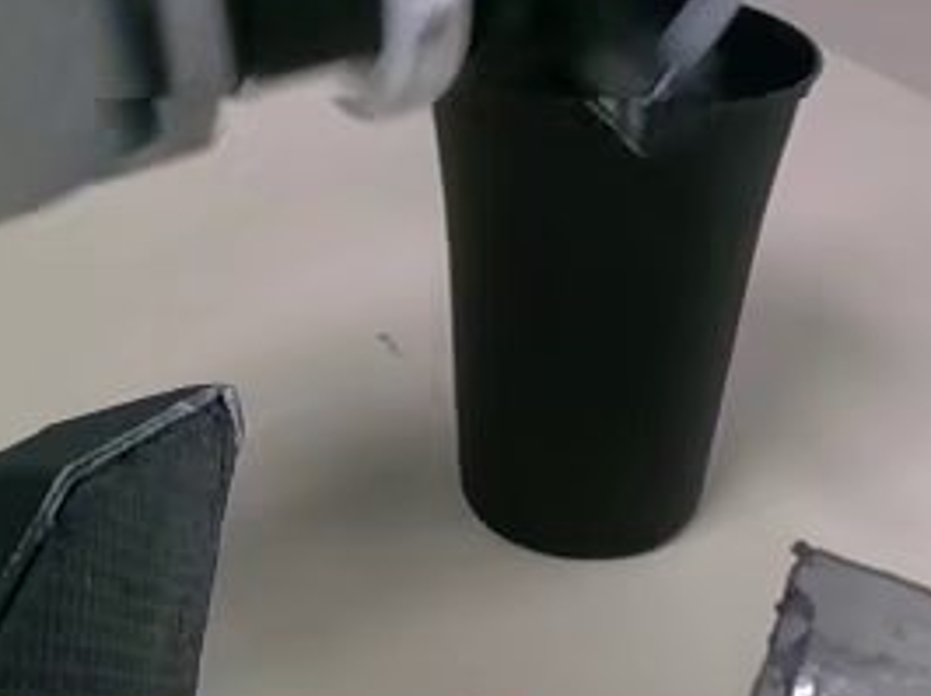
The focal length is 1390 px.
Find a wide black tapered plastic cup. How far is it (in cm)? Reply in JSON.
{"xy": [603, 257], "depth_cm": 26.8}
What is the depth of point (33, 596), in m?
0.07
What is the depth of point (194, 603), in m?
0.09
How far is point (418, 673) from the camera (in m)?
0.28
